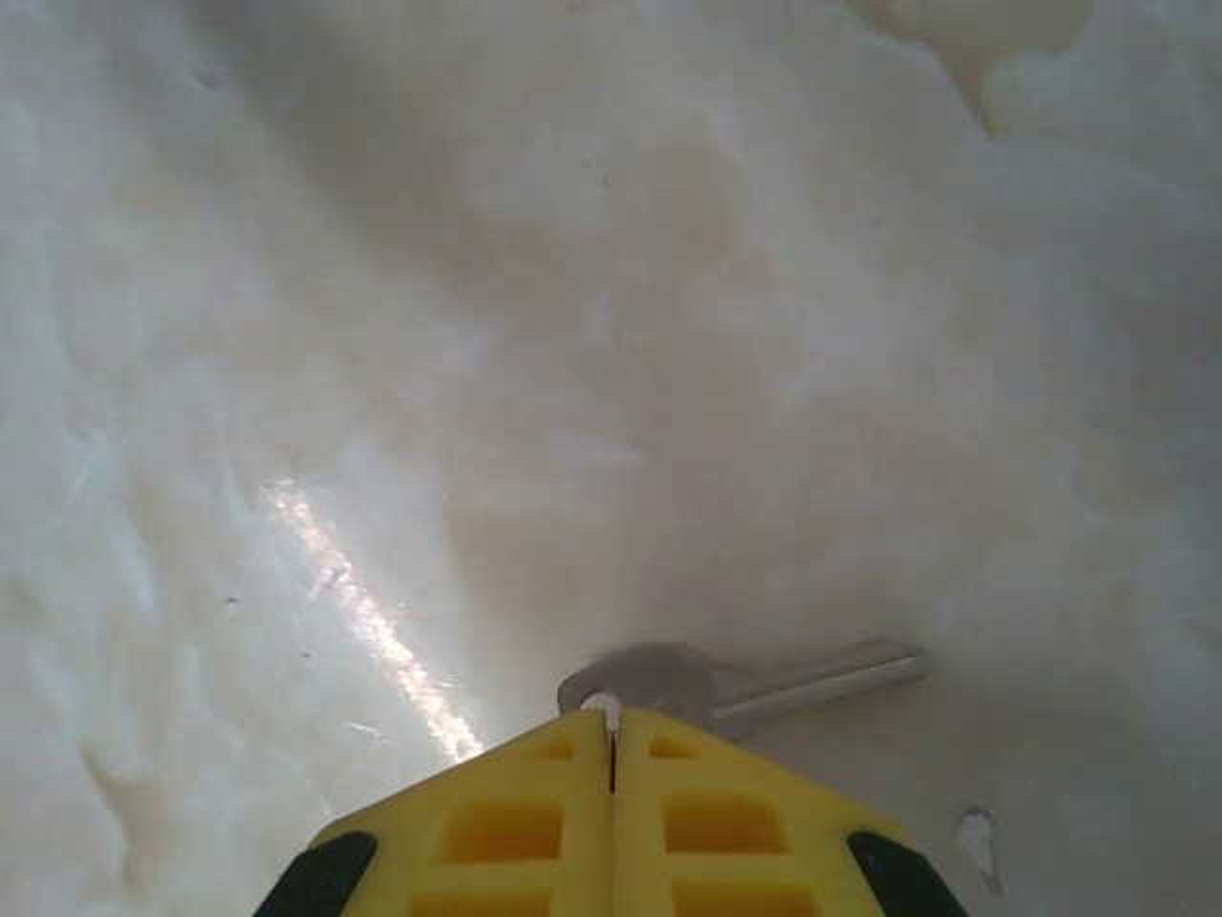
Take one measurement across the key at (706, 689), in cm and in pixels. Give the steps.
Physical size ≈ 5.0 cm
Edges: (558, 694), (884, 685)
Size in pixels = √((884 - 558)² + (694 - 685)²) = 326 px
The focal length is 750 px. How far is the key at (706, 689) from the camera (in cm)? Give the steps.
Distance = focal length × physical size / size in pixels = 750 × 5.0 / 326 = 11.5 cm
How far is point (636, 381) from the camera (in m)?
0.119
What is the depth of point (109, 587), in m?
0.131
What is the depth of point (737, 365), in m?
0.117
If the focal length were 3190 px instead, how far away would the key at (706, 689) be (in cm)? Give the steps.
Distance = focal length × physical size / size in pixels = 3190 × 5.0 / 326 = 48.9 cm
